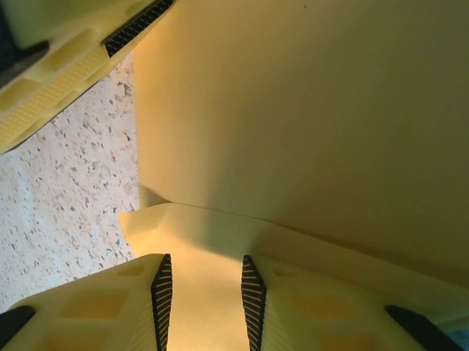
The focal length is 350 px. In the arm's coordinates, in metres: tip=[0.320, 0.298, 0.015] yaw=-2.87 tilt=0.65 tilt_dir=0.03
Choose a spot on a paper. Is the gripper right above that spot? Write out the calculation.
Paper: pixel (325, 87)
Where the gripper would land: (216, 263)
Error right in the picture ≈ 0.025 m
Error up in the picture ≈ 0.051 m
Picture right, in the arm's axes = (cos(yaw), sin(yaw)) = (cos(-2.87), sin(-2.87)) = (-0.963, -0.268)
Picture up, in the arm's axes = (-sin(yaw), cos(yaw)) = (0.268, -0.963)
Move = error right * picture right + error up * picture up = 0.025 * (-0.963, -0.268) + 0.051 * (0.268, -0.963) = (-0.010, -0.056) m
Goal = tip + move = (0.320, 0.298) + (-0.010, -0.056) = (0.310, 0.242) m
Distance to move = sqrt((-0.010)^2 + (-0.056)^2) = 0.057 m
Lined up (within 0.02 m)? 0.057 >= 0.02, so no
